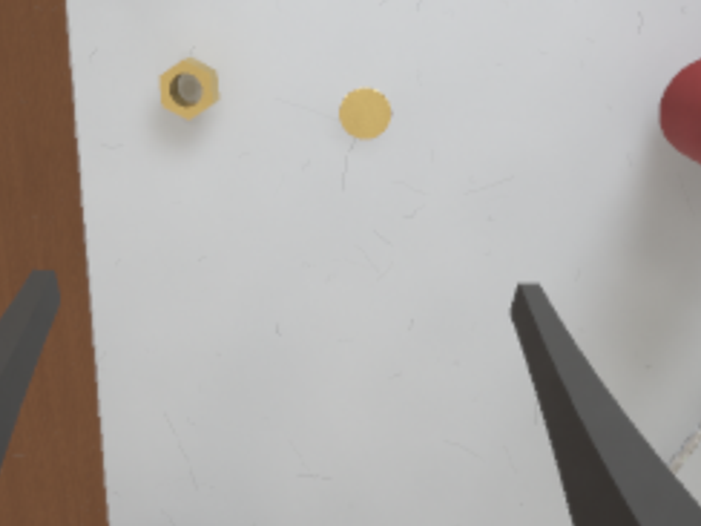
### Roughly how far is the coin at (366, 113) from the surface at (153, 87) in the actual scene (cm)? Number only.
11

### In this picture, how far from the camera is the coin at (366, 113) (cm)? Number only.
32

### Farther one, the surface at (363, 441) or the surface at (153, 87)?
surface at (363, 441)

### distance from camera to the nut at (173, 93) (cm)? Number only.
31

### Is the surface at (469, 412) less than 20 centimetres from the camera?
No

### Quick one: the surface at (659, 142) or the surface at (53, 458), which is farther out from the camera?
surface at (53, 458)

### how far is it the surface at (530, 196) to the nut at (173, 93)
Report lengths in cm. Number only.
18

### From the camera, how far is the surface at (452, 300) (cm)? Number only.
36

